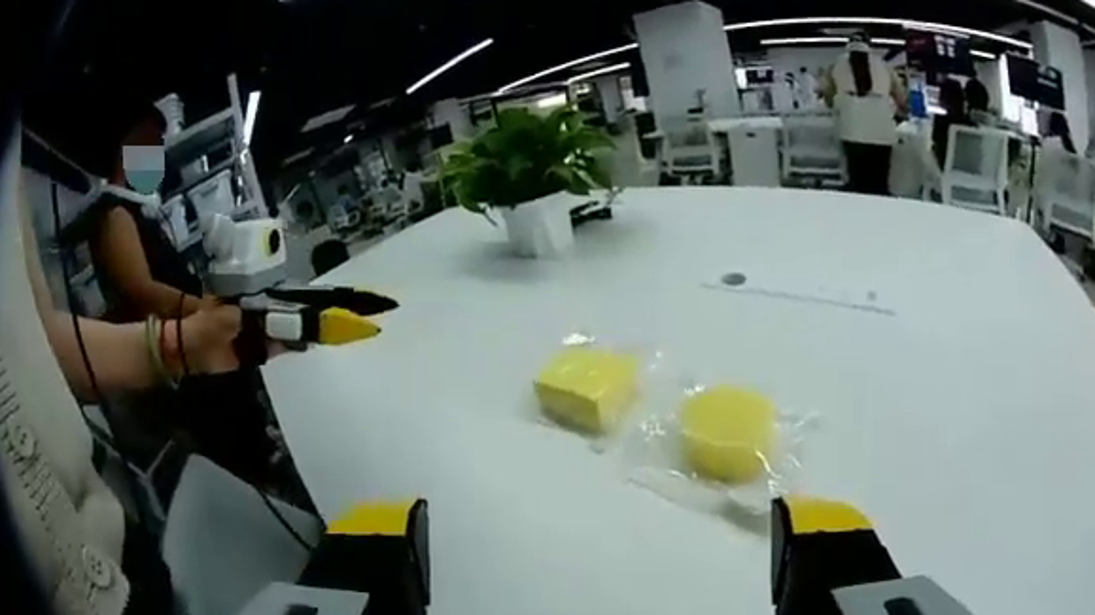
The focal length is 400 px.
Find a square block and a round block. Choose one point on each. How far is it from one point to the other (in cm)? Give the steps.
Square block: at (587, 386), depth ≈ 37.9 cm
Round block: at (725, 430), depth ≈ 29.8 cm
Gap in the image plane ≈ 11.3 cm
Depth gap = 37.9 - 29.8 = 8.1 cm
Total distance = √(gap in the image plane² + depth gap²) = √(11.3² + 8.1²) = 13.9 cm
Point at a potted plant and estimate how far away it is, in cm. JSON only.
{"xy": [528, 175], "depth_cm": 75.5}
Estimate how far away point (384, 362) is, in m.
0.608
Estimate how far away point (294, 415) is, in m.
0.522
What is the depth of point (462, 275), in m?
0.899
